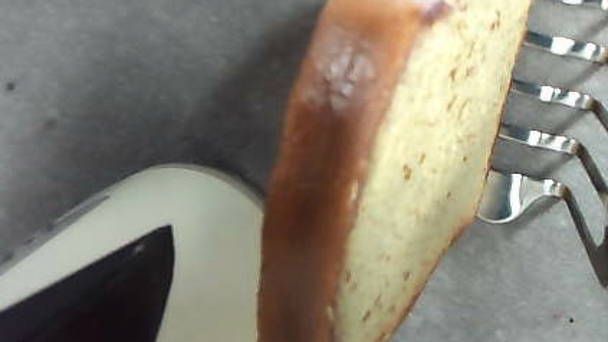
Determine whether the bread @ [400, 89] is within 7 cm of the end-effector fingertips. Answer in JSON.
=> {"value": true}
